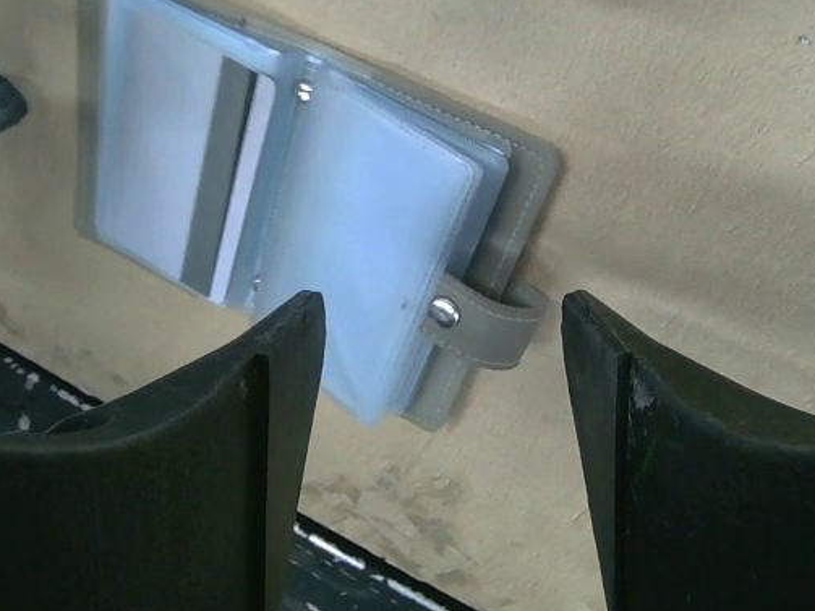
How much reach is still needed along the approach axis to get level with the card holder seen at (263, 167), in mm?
In the gripper's forward direction, the gap from the tips to the card holder seen at (263, 167) measures 55 mm.
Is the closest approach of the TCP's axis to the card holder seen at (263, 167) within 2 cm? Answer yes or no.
No
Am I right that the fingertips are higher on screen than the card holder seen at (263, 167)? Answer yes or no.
No.
